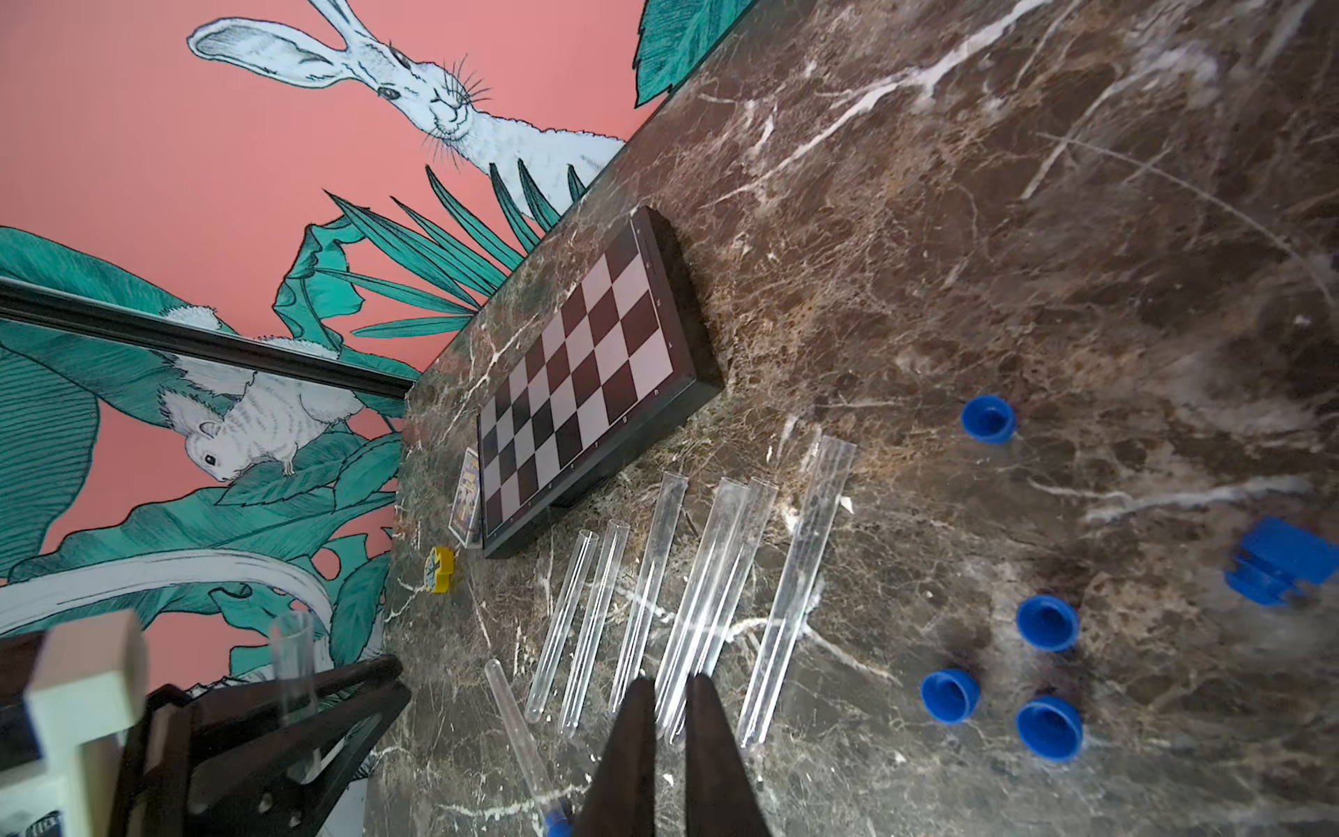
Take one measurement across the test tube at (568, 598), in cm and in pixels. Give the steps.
Real size ~ 16.0 cm
Opposite edges: (529, 722), (590, 530)
Size in pixels = sqrt((590 - 529)**2 + (722 - 530)**2) = 201 px
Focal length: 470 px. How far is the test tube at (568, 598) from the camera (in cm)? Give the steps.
Distance from the camera = focal length * real size / size in pixels = 470 * 16.0 / 201 = 37.4 cm
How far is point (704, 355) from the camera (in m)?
0.284
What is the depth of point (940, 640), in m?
0.185
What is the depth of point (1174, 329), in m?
0.152
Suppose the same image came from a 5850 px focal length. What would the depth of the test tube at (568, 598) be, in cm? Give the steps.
Distance from the camera = focal length * real size / size in pixels = 5850 * 16.0 / 201 = 465.7 cm
